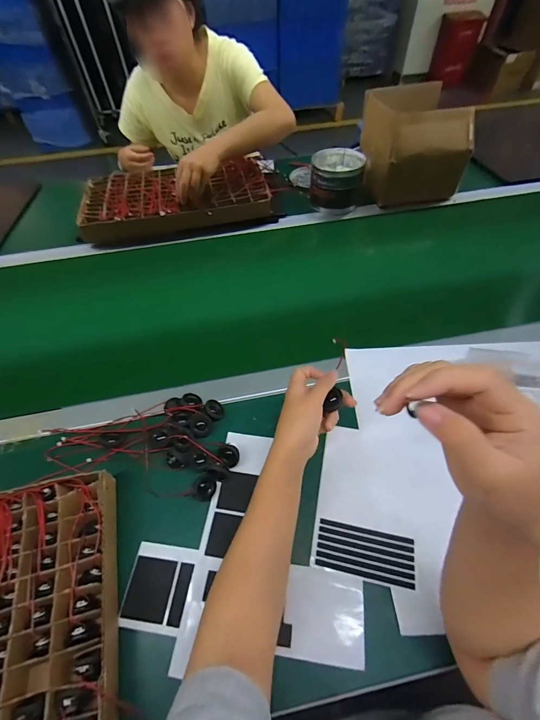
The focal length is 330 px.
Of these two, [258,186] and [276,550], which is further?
[258,186]

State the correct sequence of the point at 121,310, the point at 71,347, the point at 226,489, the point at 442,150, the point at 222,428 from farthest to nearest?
the point at 121,310, the point at 71,347, the point at 442,150, the point at 222,428, the point at 226,489

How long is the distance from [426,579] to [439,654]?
0.207ft

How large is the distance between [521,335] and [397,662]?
0.676 metres

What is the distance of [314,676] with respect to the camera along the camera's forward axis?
0.333 m

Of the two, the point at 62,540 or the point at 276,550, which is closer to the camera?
the point at 276,550

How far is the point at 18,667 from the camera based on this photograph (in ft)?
1.039

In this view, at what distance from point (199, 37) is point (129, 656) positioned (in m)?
1.245

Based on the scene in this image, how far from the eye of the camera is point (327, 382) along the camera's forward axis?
39.5 centimetres

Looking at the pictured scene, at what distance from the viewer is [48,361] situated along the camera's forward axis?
4.153ft

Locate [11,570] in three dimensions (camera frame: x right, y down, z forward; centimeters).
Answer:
(-28.1, 22.8, 35.9)

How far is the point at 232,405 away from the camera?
509 mm

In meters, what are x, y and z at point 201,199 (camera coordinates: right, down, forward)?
(-0.153, -0.359, 0.740)

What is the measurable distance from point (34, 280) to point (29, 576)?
3.584 feet

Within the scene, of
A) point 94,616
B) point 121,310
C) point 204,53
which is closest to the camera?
point 94,616

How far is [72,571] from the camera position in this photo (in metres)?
0.355

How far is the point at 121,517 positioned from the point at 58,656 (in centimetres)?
13.8

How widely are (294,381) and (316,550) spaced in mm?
203

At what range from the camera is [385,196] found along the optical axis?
2.682ft

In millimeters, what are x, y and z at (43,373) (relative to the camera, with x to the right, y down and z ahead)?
(-891, 54, 1304)

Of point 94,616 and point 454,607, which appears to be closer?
point 454,607

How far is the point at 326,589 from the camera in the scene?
0.377 meters

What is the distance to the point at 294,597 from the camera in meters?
0.372
